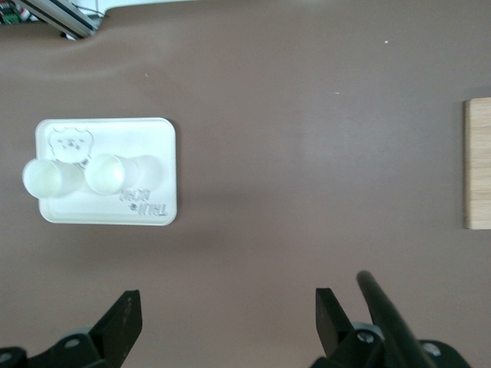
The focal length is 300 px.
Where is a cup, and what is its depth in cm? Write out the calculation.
Pixel: (47, 178)
Endpoints: (51, 197), (54, 161)
Apparent size = √((54 - 51)² + (197 - 161)²) = 36 px
Actual size ≈ 6.9 cm
Depth = focal length · actual size / apparent size = 300 · 6.9 / 36 = 57.5 cm
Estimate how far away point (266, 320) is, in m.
0.613
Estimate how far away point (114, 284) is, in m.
0.646
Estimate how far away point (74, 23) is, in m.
0.551
